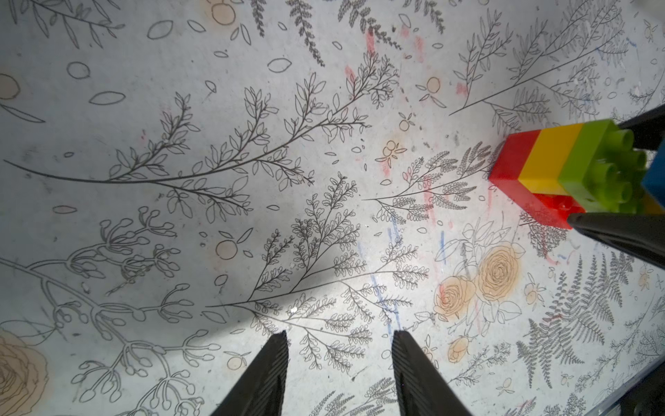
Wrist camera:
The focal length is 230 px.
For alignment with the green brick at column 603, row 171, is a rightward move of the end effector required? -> Yes
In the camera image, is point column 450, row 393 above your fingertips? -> No
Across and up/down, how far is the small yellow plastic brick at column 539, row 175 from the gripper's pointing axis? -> Right: 10.7 cm, up: 4.7 cm
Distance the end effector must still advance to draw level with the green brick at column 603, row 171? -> 4.0 cm
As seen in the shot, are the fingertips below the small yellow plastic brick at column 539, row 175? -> Yes
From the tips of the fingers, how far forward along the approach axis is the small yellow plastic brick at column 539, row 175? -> 5.5 cm
